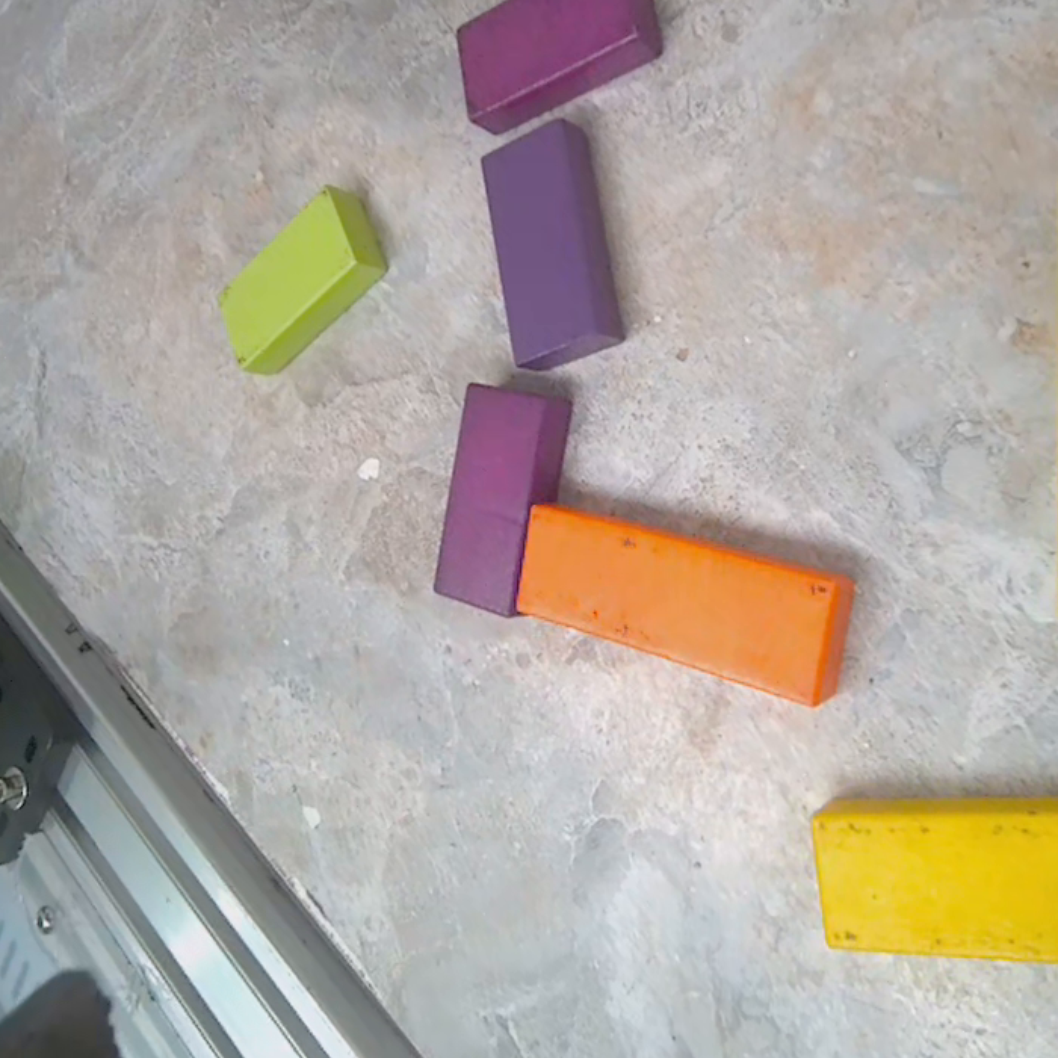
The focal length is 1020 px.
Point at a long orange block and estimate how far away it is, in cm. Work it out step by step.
Position in the image: (688, 600)
Endpoints: (668, 658), (697, 541)
Size in pixels = √((697 - 668)² + (658 - 541)²) = 121 px
Real size ≈ 2.9 cm
Depth = focal length · real size / size in pixels = 1020 · 2.9 / 121 = 24.4 cm
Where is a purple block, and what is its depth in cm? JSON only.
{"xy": [578, 27], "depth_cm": 29.1}
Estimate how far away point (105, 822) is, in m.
0.398
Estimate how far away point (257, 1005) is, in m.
0.351
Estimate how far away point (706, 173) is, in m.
0.283
